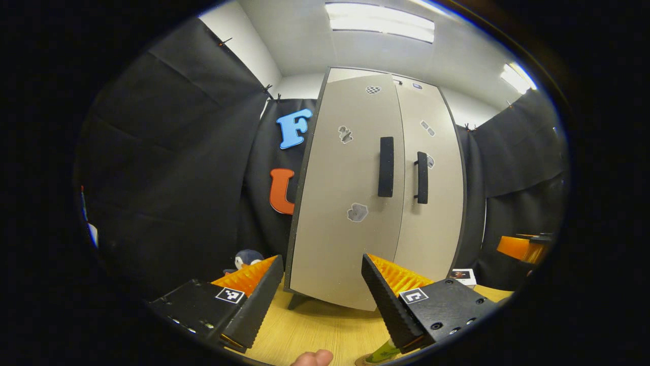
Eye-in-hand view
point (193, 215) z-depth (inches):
21
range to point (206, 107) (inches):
22
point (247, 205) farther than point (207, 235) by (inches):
13
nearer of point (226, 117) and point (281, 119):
point (226, 117)
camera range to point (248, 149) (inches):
39
